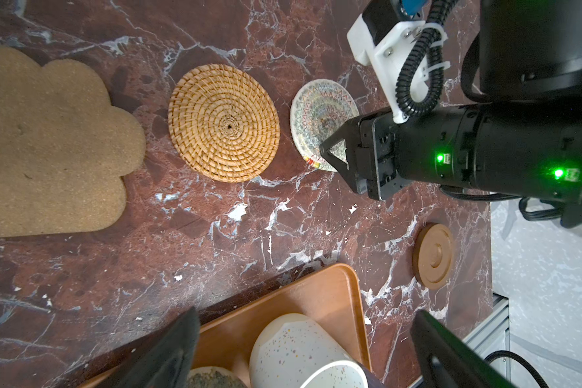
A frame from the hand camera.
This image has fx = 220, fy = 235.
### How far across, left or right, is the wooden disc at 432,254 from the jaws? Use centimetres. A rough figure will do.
right by 23 centimetres

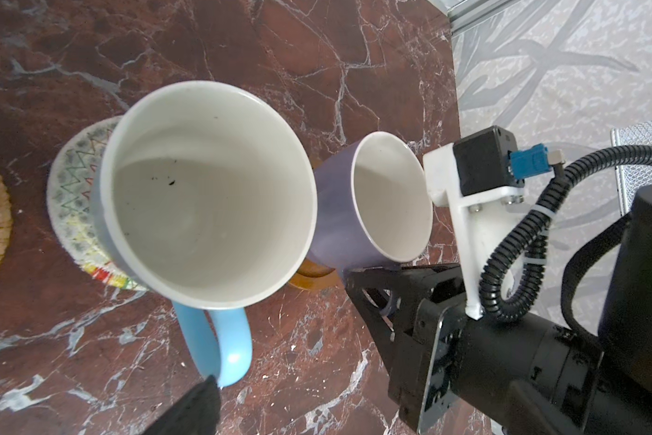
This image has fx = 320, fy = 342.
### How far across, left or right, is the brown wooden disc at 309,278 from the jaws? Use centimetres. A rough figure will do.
left by 4 centimetres

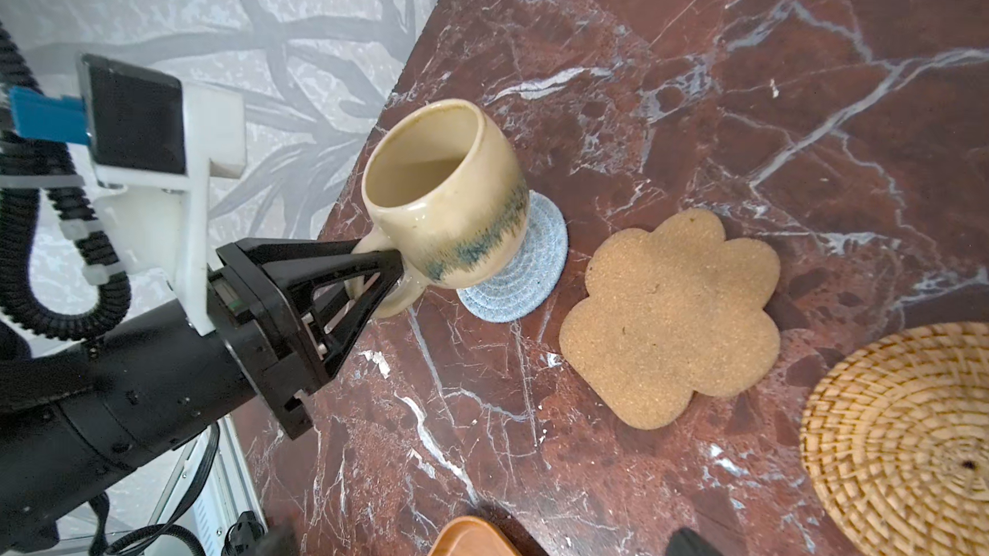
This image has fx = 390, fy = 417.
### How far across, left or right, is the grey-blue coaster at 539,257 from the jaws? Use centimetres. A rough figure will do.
right by 5 centimetres

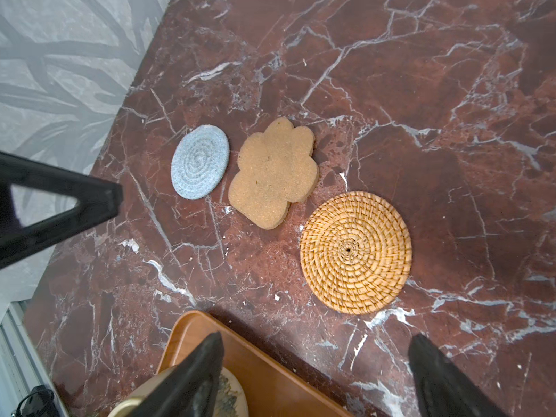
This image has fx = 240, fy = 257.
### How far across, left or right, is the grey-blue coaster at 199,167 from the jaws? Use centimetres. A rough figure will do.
left by 15 centimetres

